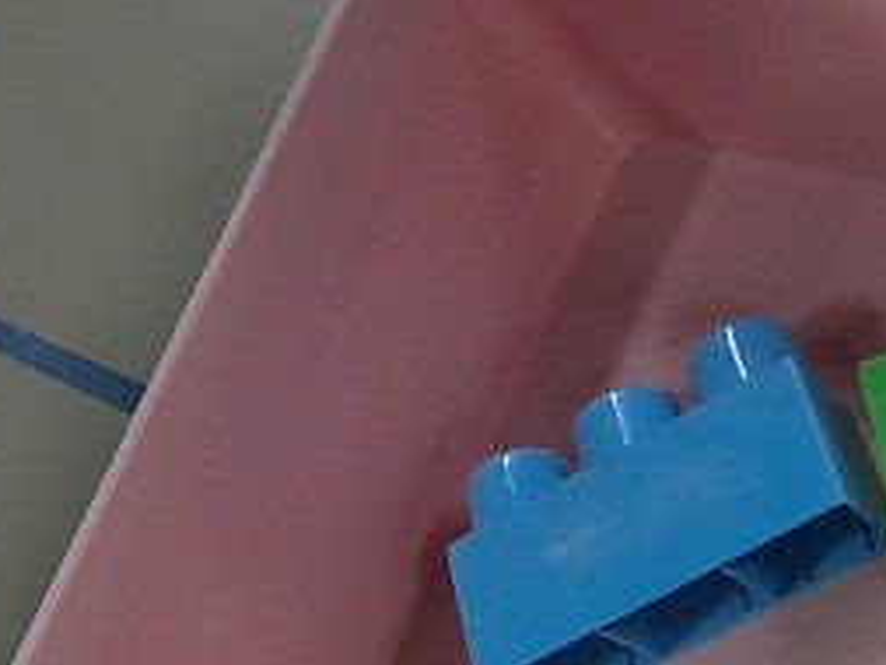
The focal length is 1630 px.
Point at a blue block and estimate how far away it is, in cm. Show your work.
Pixel: (698, 516)
Endpoints: (459, 611), (847, 417)
Size in pixels = √((847 − 459)² + (611 − 417)²) = 434 px
True size ≈ 9.9 cm
Depth = focal length × true size / size in pixels = 1630 × 9.9 / 434 = 37.2 cm
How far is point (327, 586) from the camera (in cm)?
39.8
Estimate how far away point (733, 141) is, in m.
0.414
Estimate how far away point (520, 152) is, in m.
0.410
